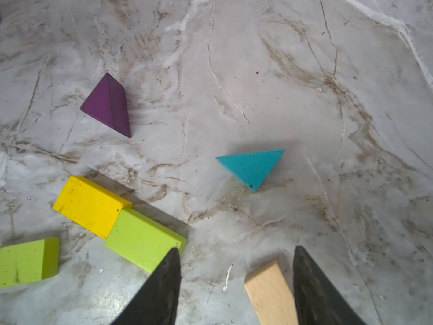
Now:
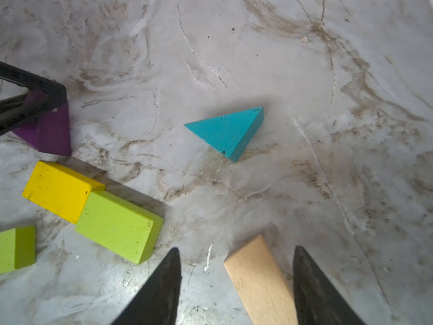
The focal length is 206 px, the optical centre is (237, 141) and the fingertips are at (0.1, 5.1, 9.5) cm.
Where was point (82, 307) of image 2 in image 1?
[103, 320]
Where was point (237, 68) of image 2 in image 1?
[259, 108]
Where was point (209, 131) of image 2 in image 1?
[239, 165]
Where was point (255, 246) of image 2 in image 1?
[272, 271]
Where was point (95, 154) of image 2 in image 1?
[124, 173]
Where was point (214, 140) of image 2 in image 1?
[243, 174]
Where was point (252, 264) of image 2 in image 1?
[270, 288]
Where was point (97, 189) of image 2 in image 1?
[127, 207]
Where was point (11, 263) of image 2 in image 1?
[38, 273]
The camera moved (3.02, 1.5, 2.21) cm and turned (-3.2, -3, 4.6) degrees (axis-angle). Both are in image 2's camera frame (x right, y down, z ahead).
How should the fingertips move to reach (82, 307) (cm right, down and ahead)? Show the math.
Match in image 1: (103, 320)
Lens distortion: small
With the camera's turn undone = (103, 320) rotated by (3.2, 3, -4.6) degrees = (136, 305)
Disparity in x = 136 - 82 = 54 px
Pixels from centre = 136 - 237 = -101 px
Depth = (focal length × move right - pixels from centre × move ahead) / disparity = (206 × 3.02 - (-101) × 2.21) / 54 = (622.12 - (-223.21)) / 54 = 845.33 / 54 = 15.7 cm
Right of the camera ≈ -11.9 cm
Down from the camera ≈ 11.9 cm
Offset = (right, down, depth) - fingertips = (-11.9, 11.9, 15.7) - (0.1, 5.1, 9.5) = (-12.0, 6.8, 6.2) cm
Between the fingers? no
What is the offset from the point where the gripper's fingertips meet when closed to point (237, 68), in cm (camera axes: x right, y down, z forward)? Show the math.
Match in image 1: (259, 108)
Lens distortion: small
With the camera's turn undone = (259, 108) rotated by (3.2, 3, -4.6) degrees = (267, 94)
Disparity in x = 267 - 237 = 30 px
Pixels from centre = 267 - 237 = 30 px
Depth = (focal length × move right - pixels from centre × move ahead) / disparity = (206 × 3.02 - 30 × 2.21) / 30 = (622.12 - 66.3) / 30 = 555.82 / 30 = 18.5 cm
Right of the camera ≈ 0.0 cm
Down from the camera ≈ -6.1 cm
Offset = (right, down, depth) - fingertips = (0.0, -6.1, 18.5) - (0.1, 5.1, 9.5) = (-0.1, -11.2, 9.0) cm
Between the fingers? no
